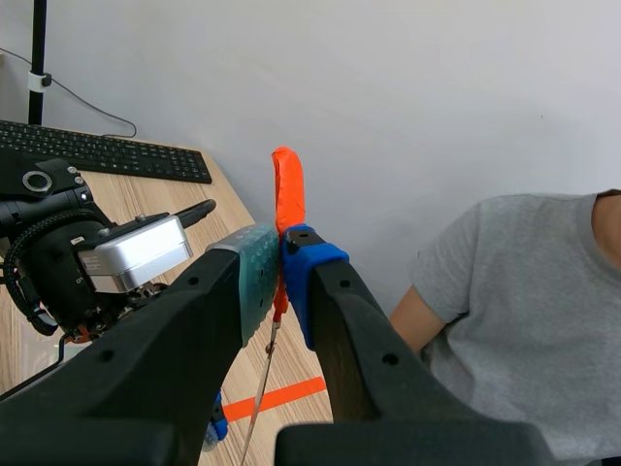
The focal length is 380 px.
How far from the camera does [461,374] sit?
69.1 cm

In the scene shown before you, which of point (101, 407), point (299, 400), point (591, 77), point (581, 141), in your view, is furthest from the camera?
point (581, 141)

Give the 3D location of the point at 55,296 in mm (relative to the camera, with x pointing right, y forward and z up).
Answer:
(-160, 231, -41)

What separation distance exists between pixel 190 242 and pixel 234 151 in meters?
0.363

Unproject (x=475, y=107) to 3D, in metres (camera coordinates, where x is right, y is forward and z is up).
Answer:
(0.342, 0.806, 0.264)

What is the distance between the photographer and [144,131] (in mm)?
945

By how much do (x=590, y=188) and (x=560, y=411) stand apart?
51.0cm

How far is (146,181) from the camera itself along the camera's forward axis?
73.4 centimetres

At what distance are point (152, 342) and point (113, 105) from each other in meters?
1.034

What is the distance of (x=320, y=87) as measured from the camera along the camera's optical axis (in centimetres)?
83.9

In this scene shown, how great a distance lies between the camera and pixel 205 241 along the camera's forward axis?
0.660m

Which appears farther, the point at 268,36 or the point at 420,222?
the point at 420,222

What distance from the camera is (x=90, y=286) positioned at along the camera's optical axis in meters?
0.197

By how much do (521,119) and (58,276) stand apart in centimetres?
86.8

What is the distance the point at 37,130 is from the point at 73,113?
0.306m

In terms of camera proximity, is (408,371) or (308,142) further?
(308,142)

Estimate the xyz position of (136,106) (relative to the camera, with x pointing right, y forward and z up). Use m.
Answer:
(-0.438, 0.919, 0.304)

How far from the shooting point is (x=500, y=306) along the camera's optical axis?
63.2 centimetres

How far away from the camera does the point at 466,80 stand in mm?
786

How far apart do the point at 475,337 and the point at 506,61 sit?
0.548 meters

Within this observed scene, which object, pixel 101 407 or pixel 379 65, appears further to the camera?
pixel 379 65

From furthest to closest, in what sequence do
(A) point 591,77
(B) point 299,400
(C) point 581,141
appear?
1. (C) point 581,141
2. (A) point 591,77
3. (B) point 299,400

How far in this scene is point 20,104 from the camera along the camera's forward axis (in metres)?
0.964
